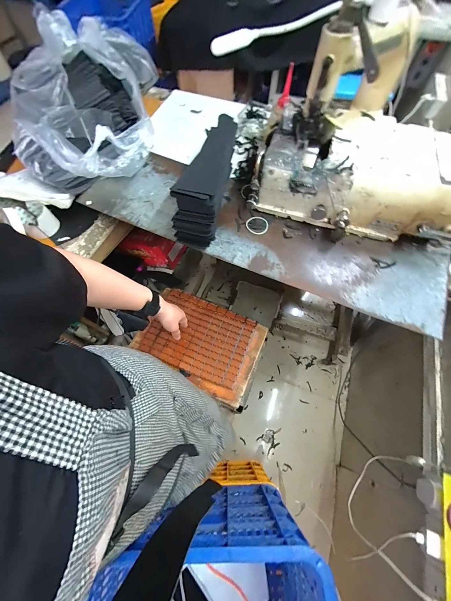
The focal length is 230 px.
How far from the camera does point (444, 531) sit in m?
0.462

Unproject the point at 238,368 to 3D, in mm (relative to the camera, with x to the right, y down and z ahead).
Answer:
(35, 182, 626)

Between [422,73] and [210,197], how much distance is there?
1874mm

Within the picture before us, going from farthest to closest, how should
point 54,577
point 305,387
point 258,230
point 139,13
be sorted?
point 139,13, point 305,387, point 258,230, point 54,577

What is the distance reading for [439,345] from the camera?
0.699m

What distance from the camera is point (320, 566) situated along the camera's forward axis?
0.364 m

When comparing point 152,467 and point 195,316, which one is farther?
point 195,316

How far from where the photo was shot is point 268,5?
4.336ft

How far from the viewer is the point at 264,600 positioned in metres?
0.579

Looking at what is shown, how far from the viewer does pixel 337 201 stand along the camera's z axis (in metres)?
0.509

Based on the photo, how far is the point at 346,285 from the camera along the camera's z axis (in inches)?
20.56

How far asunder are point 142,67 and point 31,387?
124.9 cm

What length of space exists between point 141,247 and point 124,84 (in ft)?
1.803

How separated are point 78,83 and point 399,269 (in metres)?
0.932

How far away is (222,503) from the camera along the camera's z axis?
1.935ft

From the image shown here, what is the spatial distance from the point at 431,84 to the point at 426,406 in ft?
5.278

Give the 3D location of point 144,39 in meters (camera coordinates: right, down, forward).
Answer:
(-0.553, -1.778, 1.594)

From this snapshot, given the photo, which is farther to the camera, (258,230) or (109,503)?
(258,230)

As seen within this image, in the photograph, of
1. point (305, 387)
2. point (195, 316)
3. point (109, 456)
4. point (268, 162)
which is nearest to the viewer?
point (109, 456)

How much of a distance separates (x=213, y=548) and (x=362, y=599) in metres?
0.617

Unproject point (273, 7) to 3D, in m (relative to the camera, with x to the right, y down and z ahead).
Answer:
(0.274, -1.676, 1.335)

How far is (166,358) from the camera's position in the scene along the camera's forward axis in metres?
0.634

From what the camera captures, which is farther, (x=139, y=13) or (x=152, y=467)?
(x=139, y=13)
